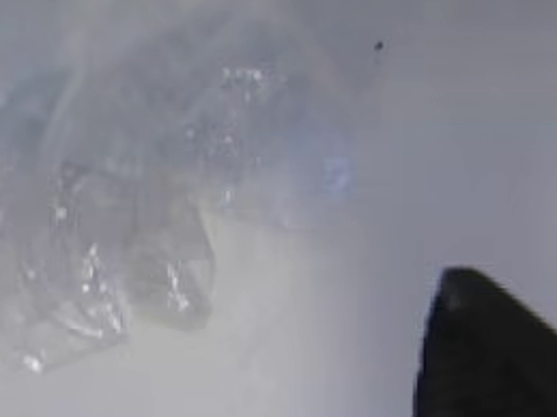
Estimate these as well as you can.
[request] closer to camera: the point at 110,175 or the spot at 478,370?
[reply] The spot at 478,370
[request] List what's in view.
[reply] Crumpled clear plastic, a pale surface, a small dark speck and a dark pointed gripper tip.
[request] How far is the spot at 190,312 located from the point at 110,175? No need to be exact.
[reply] 3 cm
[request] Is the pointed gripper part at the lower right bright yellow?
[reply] No, it's black.
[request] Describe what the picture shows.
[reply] A blurry close-up of shiny, crumpled transparent plastic on the left of a pale grey-white surface, with a dark gripper finger poking in at the lower right.
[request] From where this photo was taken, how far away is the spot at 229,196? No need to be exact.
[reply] 21 cm
